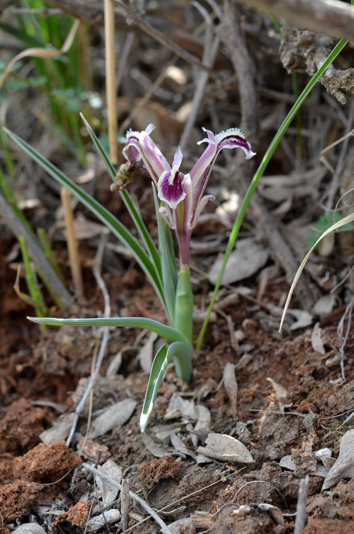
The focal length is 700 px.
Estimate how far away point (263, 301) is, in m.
0.33
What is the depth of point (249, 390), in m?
0.29
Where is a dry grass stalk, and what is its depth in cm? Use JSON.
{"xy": [72, 244], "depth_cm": 35.1}
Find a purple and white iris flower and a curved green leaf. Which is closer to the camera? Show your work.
Purple and white iris flower: at (179, 183), depth ≈ 24.9 cm
Curved green leaf: at (98, 213), depth ≈ 29.0 cm
Compare the depths: 24.9 < 29.0
Closer to the camera: purple and white iris flower
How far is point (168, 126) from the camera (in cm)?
42.9
